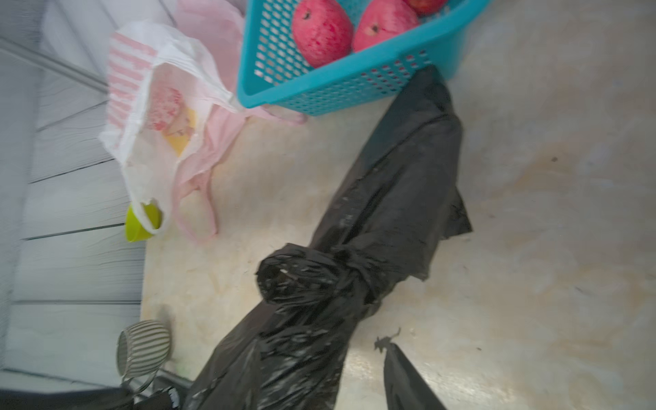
if the hand moves 10 in straight ahead, does it still fall short of the teal basket near x=383, y=74
Answer:
nope
What lateral and vertical jog brings the TCP onto the line toward the teal basket near x=383, y=74?
Answer:
right by 2.1 in and up by 4.0 in
